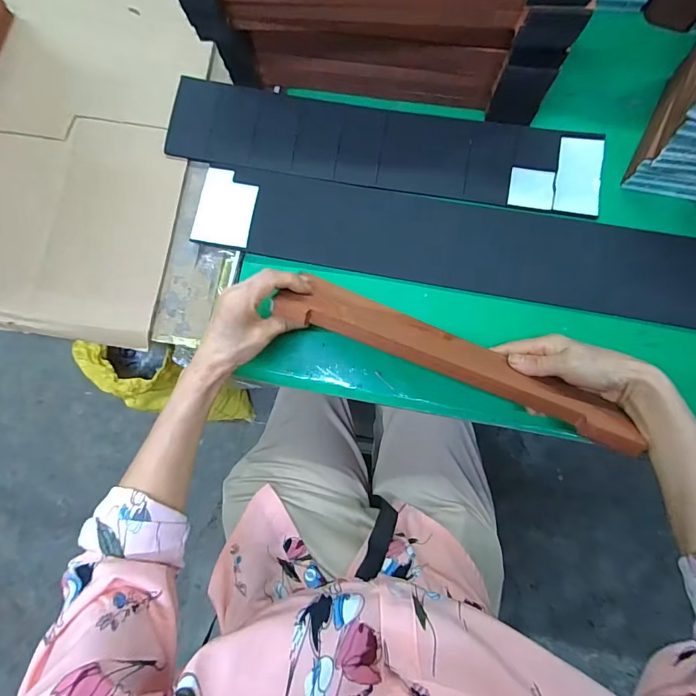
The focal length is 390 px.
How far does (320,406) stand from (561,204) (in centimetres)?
40.6

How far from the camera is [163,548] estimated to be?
325 mm

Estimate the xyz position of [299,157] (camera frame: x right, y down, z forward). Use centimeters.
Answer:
(-5.5, -21.6, 44.8)

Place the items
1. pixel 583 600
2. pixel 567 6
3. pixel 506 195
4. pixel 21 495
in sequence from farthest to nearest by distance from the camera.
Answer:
pixel 21 495 > pixel 583 600 > pixel 506 195 > pixel 567 6

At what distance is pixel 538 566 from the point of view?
3.328 ft

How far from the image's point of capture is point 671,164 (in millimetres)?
388

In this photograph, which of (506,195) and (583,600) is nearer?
(506,195)

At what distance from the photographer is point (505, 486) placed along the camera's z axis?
106.2 centimetres

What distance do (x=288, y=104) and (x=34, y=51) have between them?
31.4 centimetres

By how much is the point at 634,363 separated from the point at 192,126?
51.4cm

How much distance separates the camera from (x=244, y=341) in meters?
0.358

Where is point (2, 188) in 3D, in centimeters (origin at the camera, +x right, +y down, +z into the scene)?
(-38.8, -17.9, 44.3)

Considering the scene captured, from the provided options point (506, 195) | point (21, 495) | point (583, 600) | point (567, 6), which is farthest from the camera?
point (21, 495)

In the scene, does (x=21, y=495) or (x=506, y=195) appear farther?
(x=21, y=495)

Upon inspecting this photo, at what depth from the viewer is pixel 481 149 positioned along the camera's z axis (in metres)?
0.445

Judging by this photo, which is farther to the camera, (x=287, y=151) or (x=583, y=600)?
(x=583, y=600)

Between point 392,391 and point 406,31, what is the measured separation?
1.175 ft

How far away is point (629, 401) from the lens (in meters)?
0.348

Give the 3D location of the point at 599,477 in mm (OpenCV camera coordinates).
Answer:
(652, 335, 1021)

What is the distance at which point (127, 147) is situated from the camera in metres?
0.462

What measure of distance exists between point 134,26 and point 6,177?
23.8cm

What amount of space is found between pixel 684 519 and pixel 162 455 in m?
0.431

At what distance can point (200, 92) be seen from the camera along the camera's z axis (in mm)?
461
